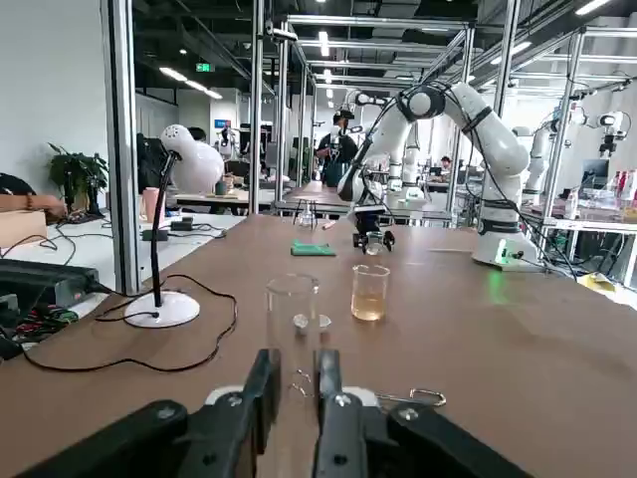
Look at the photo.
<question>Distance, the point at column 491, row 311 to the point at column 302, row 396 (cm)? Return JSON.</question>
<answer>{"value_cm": 81.2}</answer>
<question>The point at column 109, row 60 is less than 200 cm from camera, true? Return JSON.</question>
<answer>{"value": true}</answer>
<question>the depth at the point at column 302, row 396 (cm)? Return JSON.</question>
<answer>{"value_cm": 15.6}</answer>
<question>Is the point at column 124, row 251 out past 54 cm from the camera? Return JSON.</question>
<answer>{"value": true}</answer>
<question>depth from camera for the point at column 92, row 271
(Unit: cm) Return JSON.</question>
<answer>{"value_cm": 84.1}</answer>
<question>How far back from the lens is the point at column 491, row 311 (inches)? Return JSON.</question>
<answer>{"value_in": 33.9}</answer>
